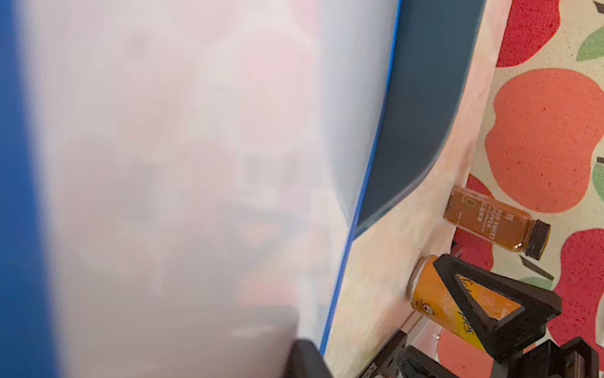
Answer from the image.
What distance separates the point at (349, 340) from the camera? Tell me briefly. Depth: 533 mm.
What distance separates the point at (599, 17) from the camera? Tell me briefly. Depth: 641 mm.
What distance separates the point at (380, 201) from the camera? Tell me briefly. Depth: 262 mm.
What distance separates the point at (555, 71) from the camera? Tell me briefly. Depth: 687 mm.
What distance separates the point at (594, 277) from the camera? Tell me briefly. Depth: 751 mm.
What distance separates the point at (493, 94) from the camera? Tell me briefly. Depth: 739 mm.
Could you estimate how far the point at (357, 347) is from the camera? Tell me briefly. Maybe 558 mm.
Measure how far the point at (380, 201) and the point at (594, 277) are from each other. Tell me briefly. Roughly 600 mm in a straight line.
